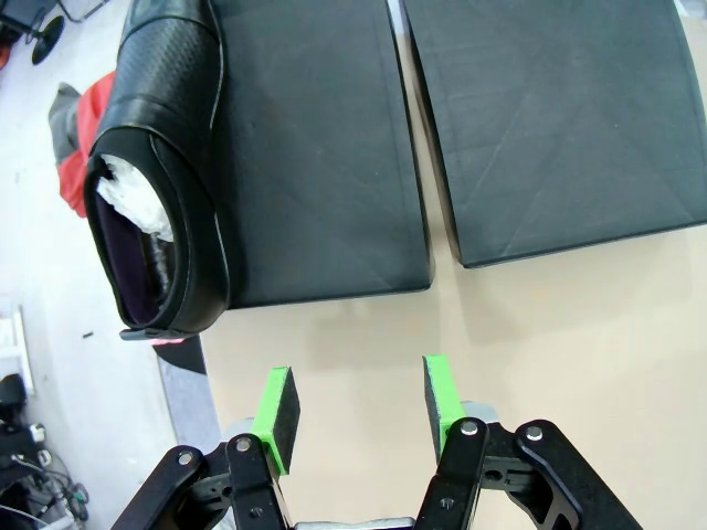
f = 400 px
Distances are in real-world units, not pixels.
The distance from pixel (x=176, y=221) to pixel (x=208, y=479) is 144 mm.
The vector from pixel (x=171, y=190) to pixel (x=523, y=305) has a length of 266 mm.
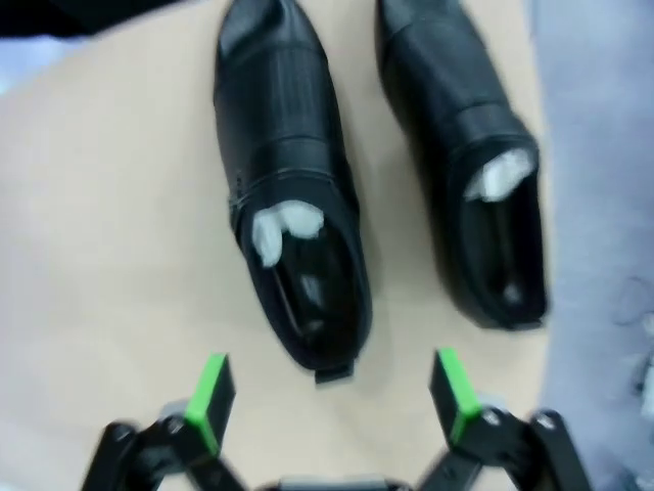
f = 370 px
The distance from pixel (x=24, y=268) to pixel (x=454, y=372) is 399 mm.
The vector from pixel (x=590, y=183) to pixel (x=616, y=187) has a length of 158 mm.
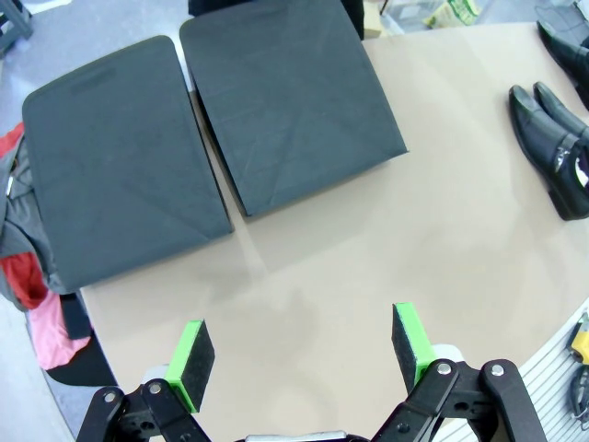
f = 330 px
The distance from pixel (x=388, y=352) to pixel (x=358, y=315) is 66 mm.
The vector from pixel (x=354, y=296) to pixel (x=198, y=272) has a length of 200 mm.
